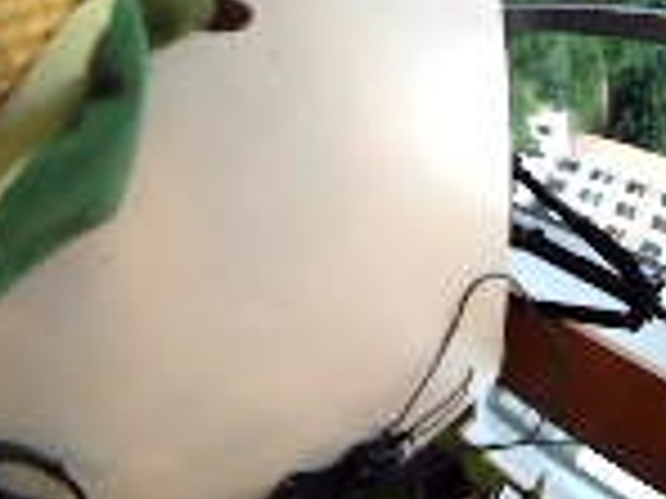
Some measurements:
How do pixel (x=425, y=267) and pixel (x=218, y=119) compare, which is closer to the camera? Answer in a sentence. When pixel (x=425, y=267) and pixel (x=218, y=119) are compared by distance to the camera, the closer is pixel (x=218, y=119).
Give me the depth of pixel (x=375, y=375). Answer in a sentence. The camera sees pixel (x=375, y=375) at a depth of 29.5cm.
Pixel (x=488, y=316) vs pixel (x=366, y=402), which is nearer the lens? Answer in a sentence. Comparing pixel (x=488, y=316) and pixel (x=366, y=402), the smaller distance from the camera belongs to pixel (x=366, y=402).
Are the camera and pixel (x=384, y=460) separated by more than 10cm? yep
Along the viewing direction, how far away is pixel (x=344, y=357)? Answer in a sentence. The depth of pixel (x=344, y=357) is 26.1cm.
